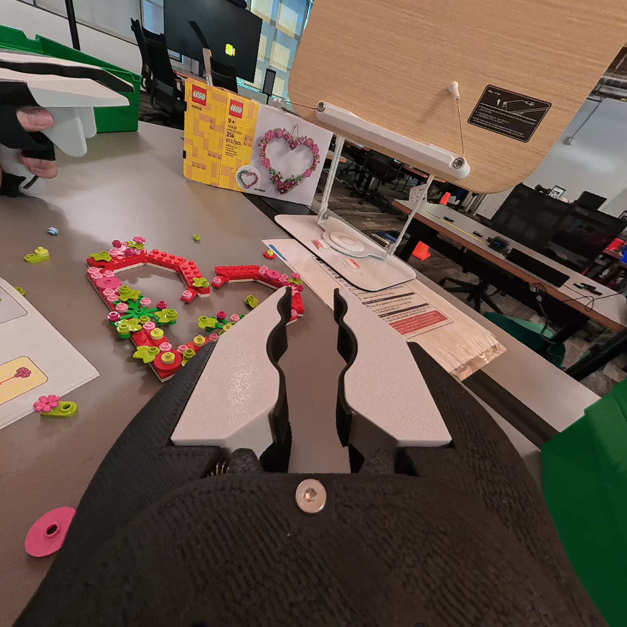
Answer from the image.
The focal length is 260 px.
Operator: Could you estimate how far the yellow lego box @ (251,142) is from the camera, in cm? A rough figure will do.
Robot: 45cm.
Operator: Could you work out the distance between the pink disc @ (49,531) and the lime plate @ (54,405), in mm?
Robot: 57mm.
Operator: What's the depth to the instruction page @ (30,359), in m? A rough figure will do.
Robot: 0.16m.
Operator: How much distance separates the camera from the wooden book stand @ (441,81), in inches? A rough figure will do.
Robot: 12in.
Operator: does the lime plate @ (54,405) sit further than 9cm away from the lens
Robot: Yes.
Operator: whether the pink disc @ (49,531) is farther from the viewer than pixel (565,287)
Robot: No.
